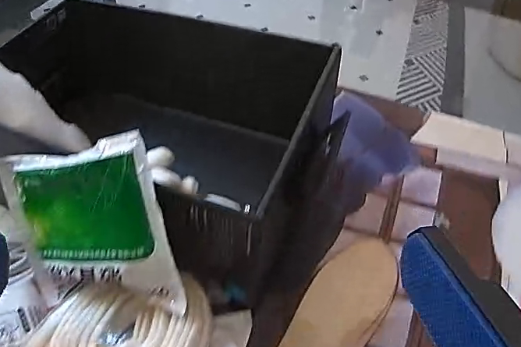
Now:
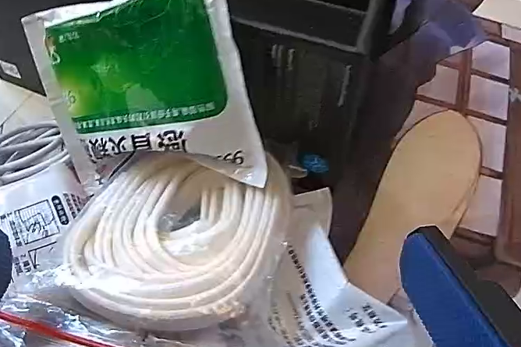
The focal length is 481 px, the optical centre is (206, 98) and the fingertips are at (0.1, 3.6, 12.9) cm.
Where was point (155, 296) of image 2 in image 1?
out of view
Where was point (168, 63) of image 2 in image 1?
[108, 215]
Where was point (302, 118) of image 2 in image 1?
[219, 260]
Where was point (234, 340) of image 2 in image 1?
out of view
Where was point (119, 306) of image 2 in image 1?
out of view
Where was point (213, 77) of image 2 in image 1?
[142, 230]
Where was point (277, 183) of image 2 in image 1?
[198, 311]
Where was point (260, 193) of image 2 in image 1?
[181, 320]
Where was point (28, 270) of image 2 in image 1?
out of view
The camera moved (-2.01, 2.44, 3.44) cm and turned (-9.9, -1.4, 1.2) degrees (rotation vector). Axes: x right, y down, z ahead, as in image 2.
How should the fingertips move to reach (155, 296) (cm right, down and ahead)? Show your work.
Match in image 1: out of view, so can't triangulate
Depth ~ 11.4 cm
Right of the camera ~ -1.3 cm
Down from the camera ~ 5.0 cm
Offset = (right, down, depth) - fingertips = (-1.3, 5.0, 11.4) - (0.1, 3.6, 12.9) = (-1.4, 1.4, -1.5) cm
If I closed now, would that point be between the fingertips? yes
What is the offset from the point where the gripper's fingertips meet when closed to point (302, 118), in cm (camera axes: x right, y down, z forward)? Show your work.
Match in image 1: (219, 260)
Lens distortion: small
Corrected for the turn = (219, 260) rotated by (9.9, 1.4, -1.2) degrees = (232, 171)
Parallax in x = 232 - 302 = -70 px
Pixels from centre = 232 - 206 = 26 px
Depth = (focal length * move right - pixels from centre * move ahead) / parallax = (481 * (-2.01) - 26 * 3.44) / (-70) = (-966.81 - 89.44) / (-70) = -1056.25 / (-70) = 15.1 cm
Right of the camera = (x - centre x) * depth / focal length = (302 - 206) * 15.1 / 481 = 3.0 cm
Down from the camera = (y - centre y) * depth / focal length = (118 - 98) * 15.1 / 481 = 0.6 cm
Offset = (right, down, depth) - fingertips = (3.0, 0.6, 15.1) - (0.1, 3.6, 12.9) = (2.9, -3.0, 2.2) cm
If I closed now, would that point be between the fingertips? no
